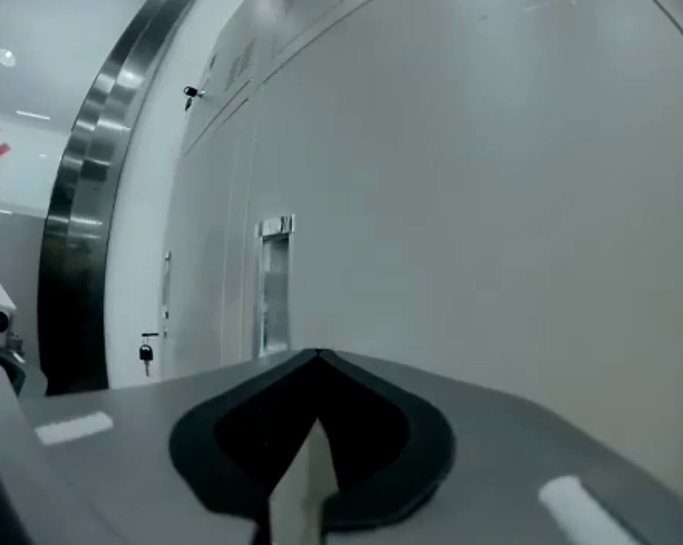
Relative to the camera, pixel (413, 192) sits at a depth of 88 mm.
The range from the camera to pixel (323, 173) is 120 mm.
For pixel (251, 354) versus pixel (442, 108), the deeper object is pixel (251, 354).
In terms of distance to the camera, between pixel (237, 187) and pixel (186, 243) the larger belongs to pixel (186, 243).
